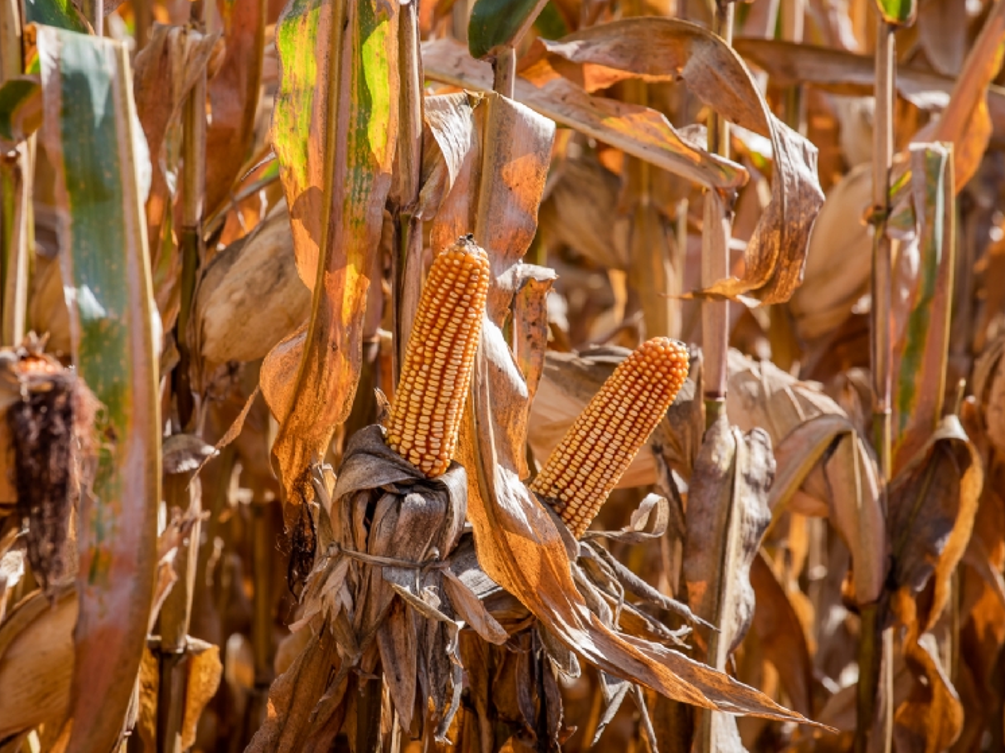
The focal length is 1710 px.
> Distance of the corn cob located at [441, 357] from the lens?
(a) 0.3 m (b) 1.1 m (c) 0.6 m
b
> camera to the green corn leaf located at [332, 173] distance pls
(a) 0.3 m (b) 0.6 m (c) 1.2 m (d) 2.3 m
c
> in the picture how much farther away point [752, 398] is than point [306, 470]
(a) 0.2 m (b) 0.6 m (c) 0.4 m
c
